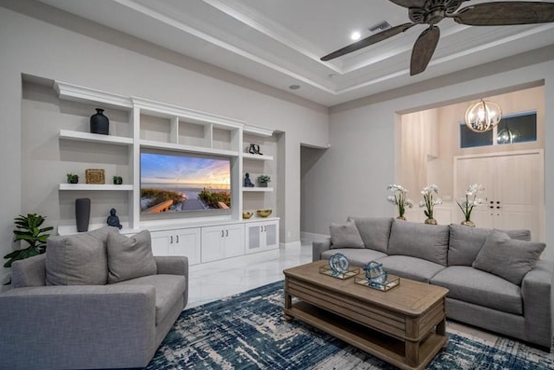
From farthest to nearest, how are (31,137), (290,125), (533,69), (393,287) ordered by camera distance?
1. (290,125)
2. (533,69)
3. (31,137)
4. (393,287)

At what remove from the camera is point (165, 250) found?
395cm

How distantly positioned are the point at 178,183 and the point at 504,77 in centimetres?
555

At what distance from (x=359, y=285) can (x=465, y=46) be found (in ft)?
14.0

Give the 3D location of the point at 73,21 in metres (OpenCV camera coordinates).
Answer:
(-2.58, -2.06, 3.44)

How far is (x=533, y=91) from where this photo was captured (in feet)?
21.0

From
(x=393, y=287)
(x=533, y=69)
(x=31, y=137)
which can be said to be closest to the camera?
(x=393, y=287)

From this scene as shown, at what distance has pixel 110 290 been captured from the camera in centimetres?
192

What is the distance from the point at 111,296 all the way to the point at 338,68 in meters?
5.16

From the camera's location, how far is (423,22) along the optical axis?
236cm

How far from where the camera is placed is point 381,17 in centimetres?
391

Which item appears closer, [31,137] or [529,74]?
[31,137]

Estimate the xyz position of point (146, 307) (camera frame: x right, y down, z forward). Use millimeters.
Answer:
(-924, 864, 1922)

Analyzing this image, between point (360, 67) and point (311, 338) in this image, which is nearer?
point (311, 338)

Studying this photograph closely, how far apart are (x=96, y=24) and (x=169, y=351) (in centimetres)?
405

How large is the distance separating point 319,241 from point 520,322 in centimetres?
227

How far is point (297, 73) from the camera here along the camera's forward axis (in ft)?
17.5

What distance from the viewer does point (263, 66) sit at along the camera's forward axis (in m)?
4.81

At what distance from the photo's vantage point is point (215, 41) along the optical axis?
13.4 feet

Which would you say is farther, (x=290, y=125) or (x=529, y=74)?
(x=290, y=125)

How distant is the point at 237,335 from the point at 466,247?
2.69 m

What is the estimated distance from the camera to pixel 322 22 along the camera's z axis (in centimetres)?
406

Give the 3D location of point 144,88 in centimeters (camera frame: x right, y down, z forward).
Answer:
(-196, -143, 405)
